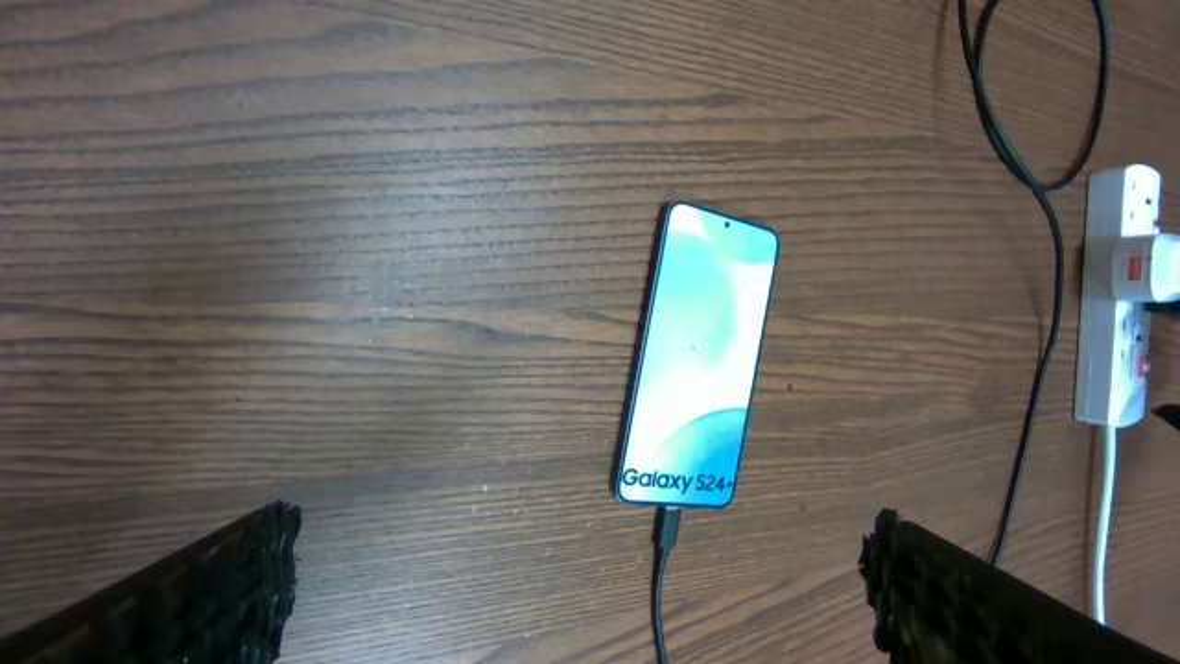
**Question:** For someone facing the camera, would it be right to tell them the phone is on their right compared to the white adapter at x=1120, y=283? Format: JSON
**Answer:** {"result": "yes"}

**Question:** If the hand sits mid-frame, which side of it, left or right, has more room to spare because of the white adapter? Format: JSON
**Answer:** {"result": "left"}

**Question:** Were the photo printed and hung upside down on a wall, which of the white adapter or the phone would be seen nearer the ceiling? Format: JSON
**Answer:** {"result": "the phone"}

